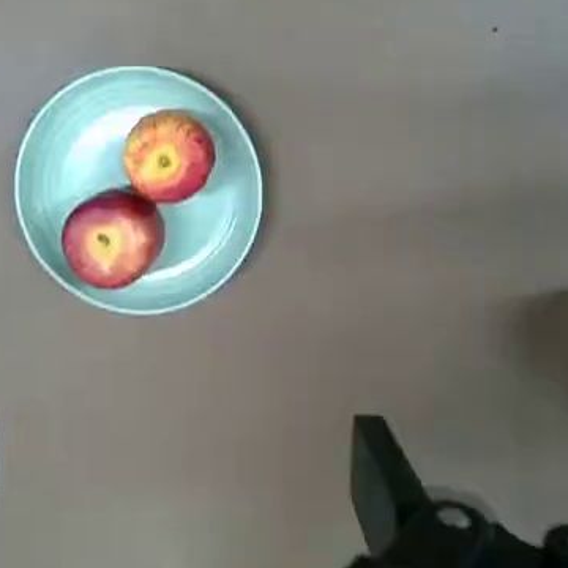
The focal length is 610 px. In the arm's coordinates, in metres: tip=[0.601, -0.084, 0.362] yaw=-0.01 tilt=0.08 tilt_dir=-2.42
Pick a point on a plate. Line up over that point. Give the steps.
Plate: pixel (216, 234)
Spot straight below the gripper: (231, 212)
Gap right in the picture: about -0.012 m
Gap up in the picture: about -0.019 m
Picture right, in the arm's axes = (cos(yaw), sin(yaw)) = (cos(-0.01), sin(-0.01)) = (1.000, -0.010)
Picture up, in the arm's axes = (-sin(yaw), cos(yaw)) = (0.010, 1.000)
Move = gap right * picture right + gap up * picture up = -0.012 * (1.000, -0.010) + (-0.019) * (0.010, 1.000) = (-0.012, -0.019) m
Target = tip + move = (0.601, -0.084) + (-0.012, -0.019) = (0.589, -0.103) m
Length of the move = sqrt((-0.012)^2 + (-0.019)^2) = 0.022 m
Lined up already (within 0.02 m)? 0.022 >= 0.02, so no
